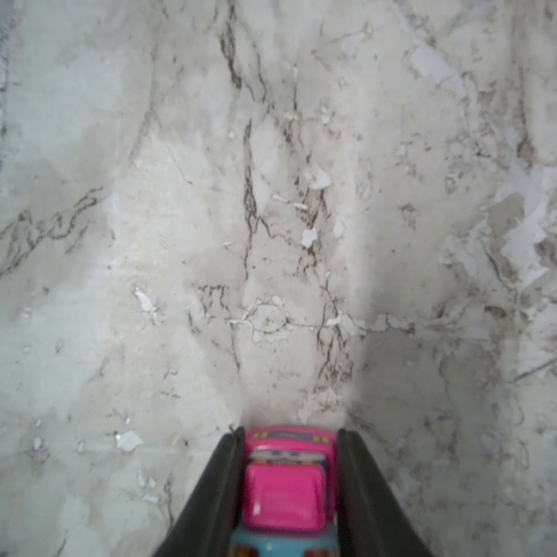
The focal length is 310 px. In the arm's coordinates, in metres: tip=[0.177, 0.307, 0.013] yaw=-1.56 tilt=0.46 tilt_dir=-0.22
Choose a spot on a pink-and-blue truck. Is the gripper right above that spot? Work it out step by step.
Pink-and-blue truck: at (284, 482)
Where the gripper would land: (283, 454)
Offset right in the picture ≈ -0.002 m
Offset up in the picture ≈ 0.005 m (as if seen from straight overhead; perspective puts the point's pixel below the landing spot)
Picture right, in the arm's axes = (cos(yaw), sin(yaw)) = (cos(-1.56), sin(-1.56)) = (0.011, -1.000)
Picture up, in the arm's axes = (-sin(yaw), cos(yaw)) = (1.000, 0.011)
Move = offset right · picture right + offset up · picture up = -0.002 · (0.011, -1.000) + 0.005 · (1.000, 0.011) = (0.005, 0.002) m
Target = tip + move = (0.177, 0.307) + (0.005, 0.002) = (0.182, 0.309) m
Length of the move = √(0.005² + 0.002²) = 0.005 m
Lined up (within 0.02 m)? 0.005 < 0.02, so yes
